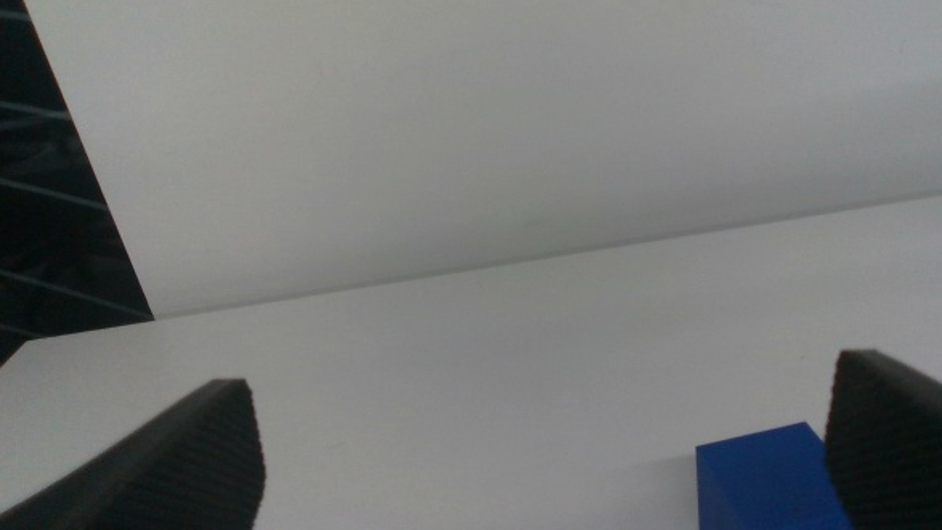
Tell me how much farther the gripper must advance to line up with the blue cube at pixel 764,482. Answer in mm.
123 millimetres
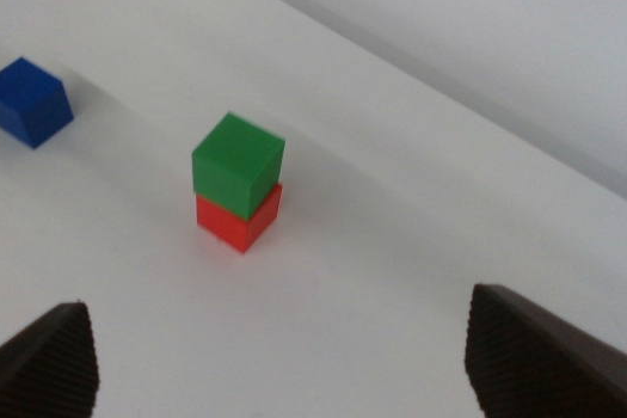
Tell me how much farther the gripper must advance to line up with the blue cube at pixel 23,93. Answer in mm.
353 millimetres
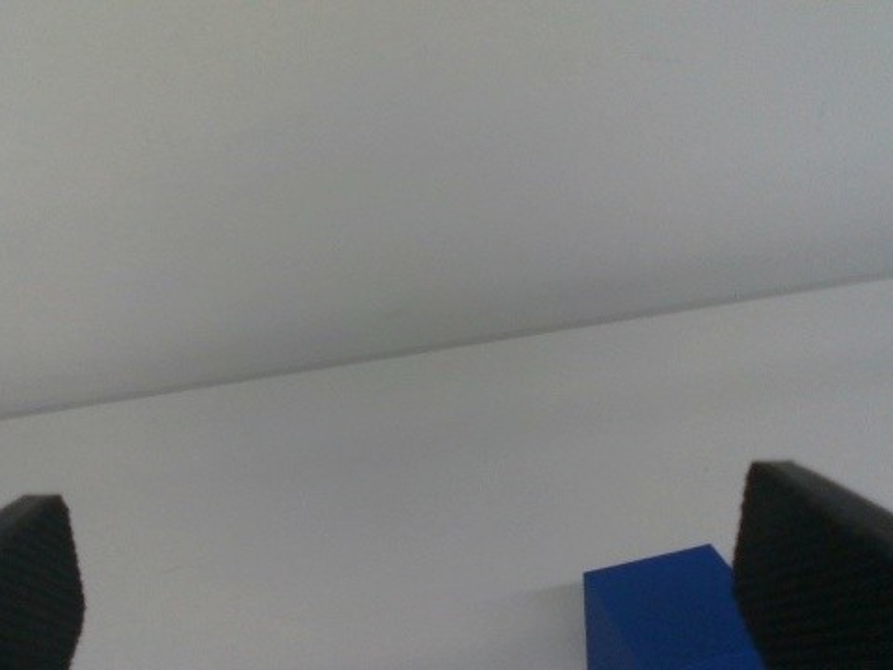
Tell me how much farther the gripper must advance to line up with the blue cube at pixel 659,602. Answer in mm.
128 millimetres
